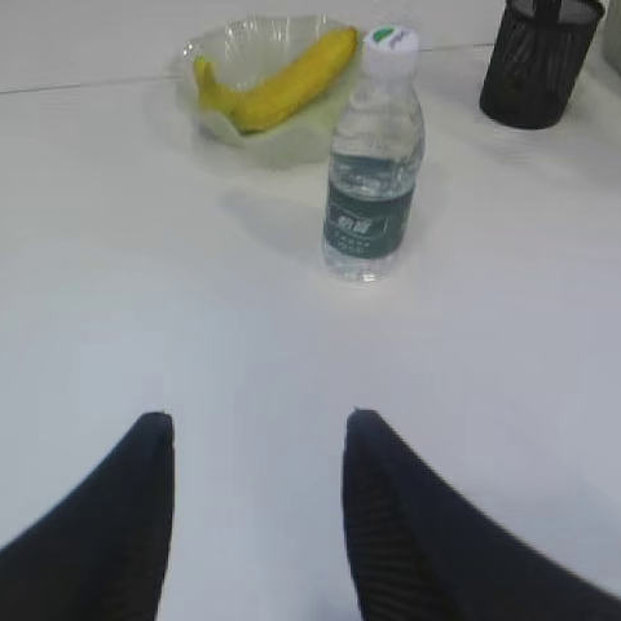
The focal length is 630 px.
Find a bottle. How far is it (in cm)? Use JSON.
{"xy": [377, 155], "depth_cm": 39.3}
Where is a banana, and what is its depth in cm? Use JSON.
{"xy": [264, 106], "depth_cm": 58.4}
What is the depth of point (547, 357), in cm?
42.3
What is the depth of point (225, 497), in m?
0.362
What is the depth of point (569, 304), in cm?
45.5
